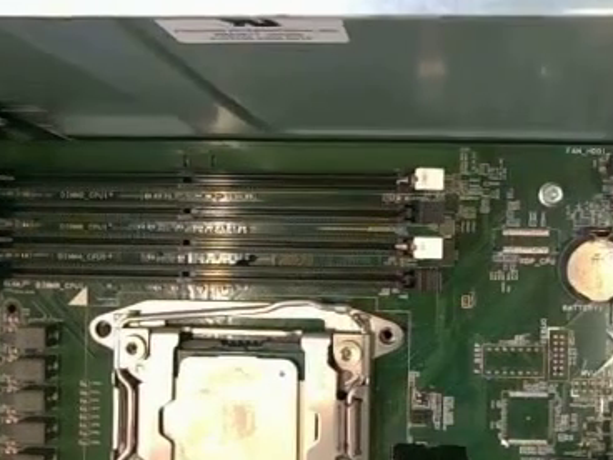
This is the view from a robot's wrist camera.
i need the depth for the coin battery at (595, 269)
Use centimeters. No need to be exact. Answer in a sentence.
The coin battery at (595, 269) lies at roughly 20 centimetres from the camera.
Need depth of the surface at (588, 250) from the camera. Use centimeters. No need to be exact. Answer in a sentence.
The depth of the surface at (588, 250) is 20 centimetres.
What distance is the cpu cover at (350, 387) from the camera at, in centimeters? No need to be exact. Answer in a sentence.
The cpu cover at (350, 387) lies at roughly 21 centimetres from the camera.
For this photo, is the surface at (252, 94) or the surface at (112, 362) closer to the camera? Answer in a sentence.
Between the surface at (252, 94) and the surface at (112, 362), the lens is nearest to the surface at (252, 94).
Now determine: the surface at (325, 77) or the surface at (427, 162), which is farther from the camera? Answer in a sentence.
For the surface at (325, 77) versus the surface at (427, 162), the deeper object is the surface at (427, 162).
